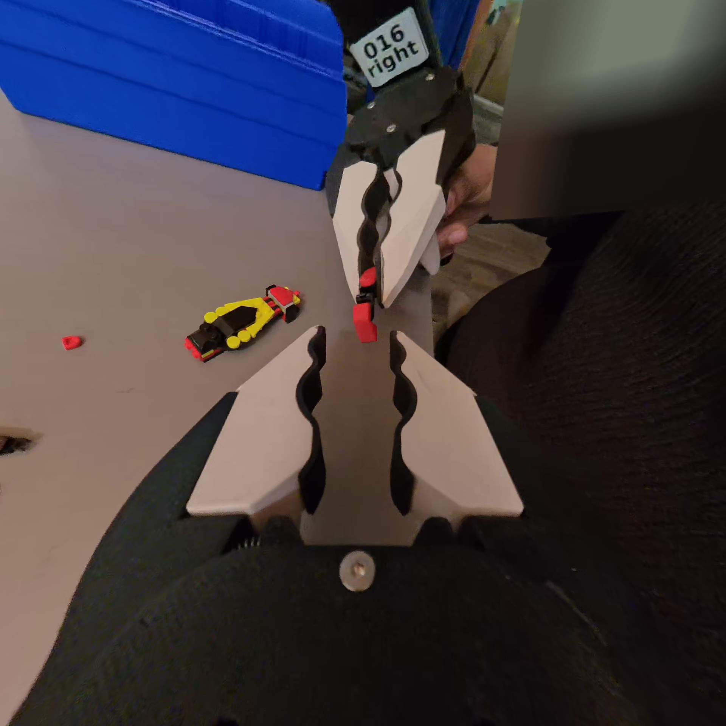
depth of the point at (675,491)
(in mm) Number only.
135
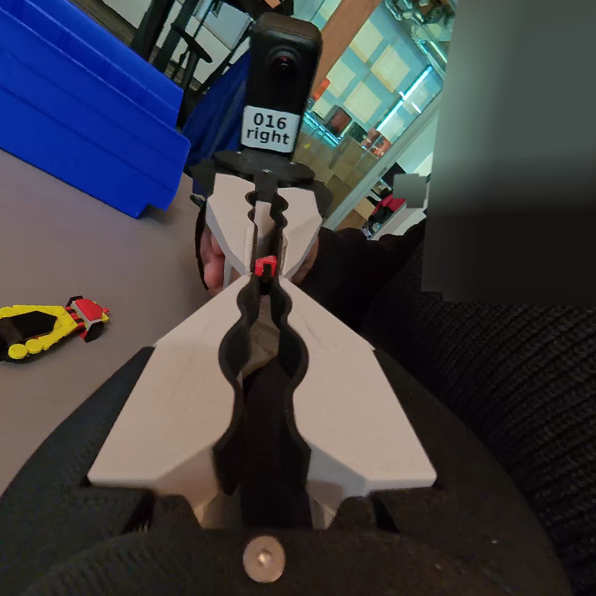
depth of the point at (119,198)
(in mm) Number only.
345
